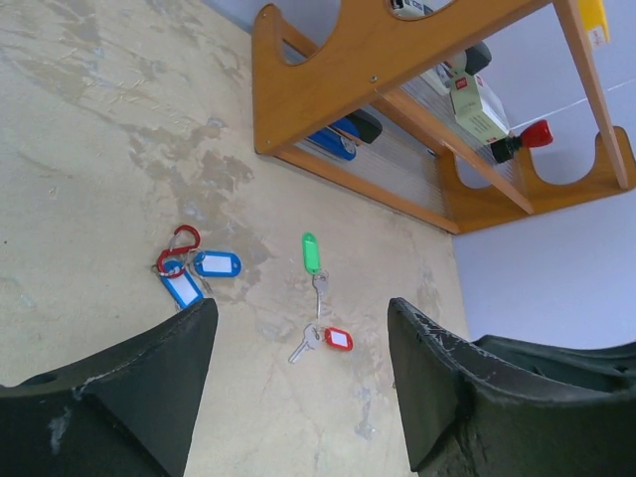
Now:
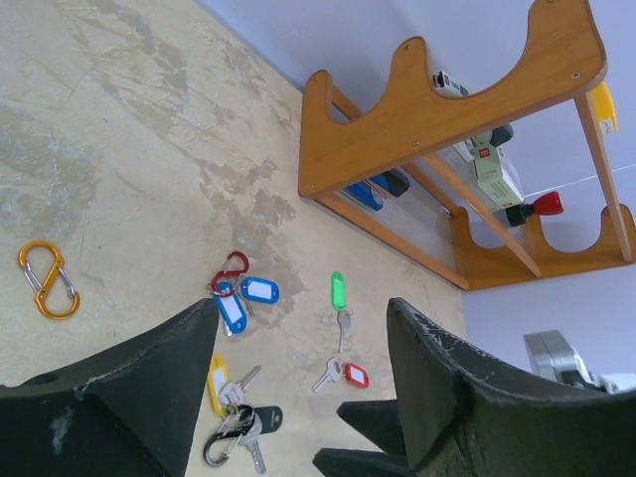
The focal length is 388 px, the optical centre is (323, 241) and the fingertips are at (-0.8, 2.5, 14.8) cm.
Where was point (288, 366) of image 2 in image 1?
[259, 340]
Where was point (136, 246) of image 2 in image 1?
[55, 235]
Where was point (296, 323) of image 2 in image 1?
[264, 294]
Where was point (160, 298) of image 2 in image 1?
[94, 289]
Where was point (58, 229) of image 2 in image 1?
out of view
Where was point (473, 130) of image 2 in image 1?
[435, 58]
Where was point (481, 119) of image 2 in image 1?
[444, 43]
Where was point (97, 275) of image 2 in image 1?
[8, 274]
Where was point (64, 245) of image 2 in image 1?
out of view
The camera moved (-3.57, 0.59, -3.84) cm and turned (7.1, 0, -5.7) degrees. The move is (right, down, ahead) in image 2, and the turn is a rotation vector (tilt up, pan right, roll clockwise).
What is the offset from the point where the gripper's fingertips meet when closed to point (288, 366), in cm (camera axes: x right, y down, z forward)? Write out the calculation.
Same point in image 1: (259, 340)
Lens distortion: small
With the camera's turn undone = (259, 340) rotated by (-7.1, 0, 5.7) degrees = (244, 386)
Disparity in x = 244 − 288 = -44 px
Pixels from centre = 244 − 323 = -79 px
Depth = (focal length × move right − pixels from centre × move ahead) ÷ disparity = (388 × (-3.57) − (-79) × (-3.84)) ÷ (-44) = (-1385.16 − 303.36) ÷ (-44) = -1688.52 ÷ (-44) = 38.4 cm
Right of the camera = (x − centre x) × depth ÷ focal length = (288 − 323) × 38.4 ÷ 388 = -3.5 cm
Down from the camera = (y − centre y) × depth ÷ focal length = (366 − 241) × 38.4 ÷ 388 = 12.4 cm
Offset = (right, down, depth) − fingertips = (-3.5, 12.4, 38.4) − (-0.8, 2.5, 14.8) = (-2.7, 9.9, 23.6) cm
Between the fingers? no
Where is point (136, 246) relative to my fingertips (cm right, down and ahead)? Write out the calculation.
Same point in image 1: (55, 235)
Lens distortion: small
With the camera's turn undone = (55, 235) rotated by (-7.1, 0, 5.7) degrees = (54, 256)
Disparity in x = 54 − 136 = -82 px
Pixels from centre = 54 − 323 = -269 px
Depth = (focal length × move right − pixels from centre × move ahead) ÷ disparity = (388 × (-3.57) − (-269) × (-3.84)) ÷ (-82) = (-1385.16 − 1032.96) ÷ (-82) = -2418.12 ÷ (-82) = 29.5 cm
Right of the camera = (x − centre x) × depth ÷ focal length = (136 − 323) × 29.5 ÷ 388 = -14.2 cm
Down from the camera = (y − centre y) × depth ÷ focal length = (246 − 241) × 29.5 ÷ 388 = 0.4 cm
Offset = (right, down, depth) − fingertips = (-14.2, 0.4, 29.5) − (-0.8, 2.5, 14.8) = (-13.4, -2.1, 14.7) cm
Between the fingers? no
